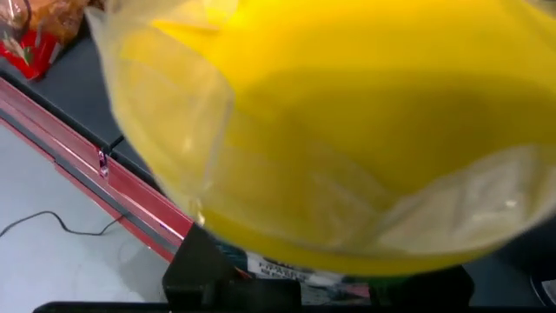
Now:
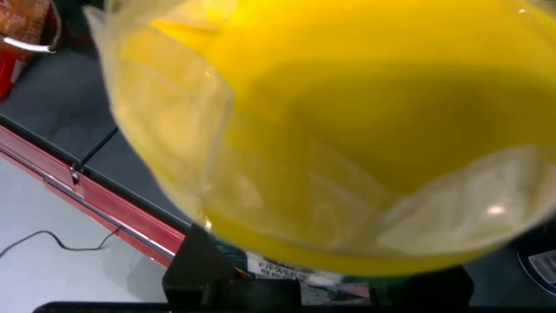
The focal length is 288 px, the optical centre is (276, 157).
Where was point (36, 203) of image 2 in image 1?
[44, 184]
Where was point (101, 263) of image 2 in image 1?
[102, 249]
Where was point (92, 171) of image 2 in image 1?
[120, 156]
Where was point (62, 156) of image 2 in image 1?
[92, 139]
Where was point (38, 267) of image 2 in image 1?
[40, 246]
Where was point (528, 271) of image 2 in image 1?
[540, 296]
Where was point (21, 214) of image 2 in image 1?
[28, 192]
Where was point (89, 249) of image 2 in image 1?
[91, 233]
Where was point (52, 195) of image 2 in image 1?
[60, 177]
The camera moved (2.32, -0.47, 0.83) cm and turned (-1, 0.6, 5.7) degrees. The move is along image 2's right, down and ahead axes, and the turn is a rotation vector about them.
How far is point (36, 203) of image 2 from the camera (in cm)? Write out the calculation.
Match in image 1: (44, 184)
Lens distortion: small
With the camera's turn undone = (44, 184) rotated by (1, -0.6, -5.7) degrees = (43, 202)
Disparity in x = 43 − 36 = 7 px, too small to triangulate
Depth by eye ≈ 126.9 cm
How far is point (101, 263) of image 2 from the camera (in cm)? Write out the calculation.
Match in image 1: (102, 249)
Lens distortion: small
With the camera's turn undone = (102, 249) rotated by (1, -0.6, -5.7) degrees = (109, 261)
Disparity in x = 109 − 101 = 8 px, too small to triangulate
Depth by eye ≈ 116.3 cm
